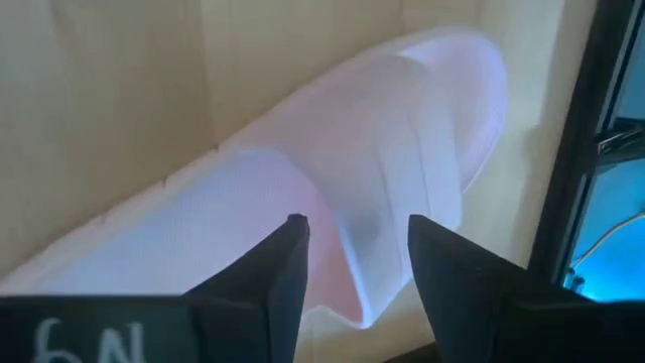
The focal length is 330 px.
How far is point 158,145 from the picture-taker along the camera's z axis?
0.14 metres

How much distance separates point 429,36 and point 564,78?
0.13 meters

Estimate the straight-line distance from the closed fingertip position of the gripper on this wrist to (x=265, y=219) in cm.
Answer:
6.2

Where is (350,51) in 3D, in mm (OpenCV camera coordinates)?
(15, -62, 158)

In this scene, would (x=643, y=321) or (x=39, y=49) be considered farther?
(x=39, y=49)

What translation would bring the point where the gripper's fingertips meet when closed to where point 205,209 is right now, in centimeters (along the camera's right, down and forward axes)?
(-6.3, -0.6, 4.1)

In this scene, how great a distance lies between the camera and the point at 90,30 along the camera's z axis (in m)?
0.12

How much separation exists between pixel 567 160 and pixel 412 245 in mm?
207

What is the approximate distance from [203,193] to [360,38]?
10.4cm

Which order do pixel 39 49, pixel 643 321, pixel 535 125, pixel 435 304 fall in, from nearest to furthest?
1. pixel 643 321
2. pixel 435 304
3. pixel 39 49
4. pixel 535 125

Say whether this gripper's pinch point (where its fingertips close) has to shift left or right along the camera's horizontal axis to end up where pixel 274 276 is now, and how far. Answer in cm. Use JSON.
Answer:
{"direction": "left", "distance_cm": 2.0}

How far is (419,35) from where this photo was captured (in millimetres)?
163

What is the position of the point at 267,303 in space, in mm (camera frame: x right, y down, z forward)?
(-10, 23, 63)

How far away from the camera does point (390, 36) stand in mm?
163

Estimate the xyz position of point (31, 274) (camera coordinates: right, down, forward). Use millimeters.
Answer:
(-117, 38, 131)

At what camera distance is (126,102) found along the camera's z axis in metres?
0.13

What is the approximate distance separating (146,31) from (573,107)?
0.872 ft

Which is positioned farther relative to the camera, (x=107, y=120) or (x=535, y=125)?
(x=535, y=125)

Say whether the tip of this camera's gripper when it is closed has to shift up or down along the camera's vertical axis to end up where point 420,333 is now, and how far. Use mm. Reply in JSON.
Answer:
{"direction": "down", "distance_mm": 102}

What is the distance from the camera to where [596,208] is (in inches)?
10.04

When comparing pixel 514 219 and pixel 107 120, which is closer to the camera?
pixel 107 120

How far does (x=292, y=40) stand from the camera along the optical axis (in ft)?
0.48

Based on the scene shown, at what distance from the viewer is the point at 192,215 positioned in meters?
0.15

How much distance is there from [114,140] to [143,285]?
67 millimetres

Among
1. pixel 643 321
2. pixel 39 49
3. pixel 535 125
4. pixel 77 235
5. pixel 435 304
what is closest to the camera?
pixel 643 321

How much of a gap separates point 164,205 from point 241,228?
0.117ft

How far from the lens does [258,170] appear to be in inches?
5.96
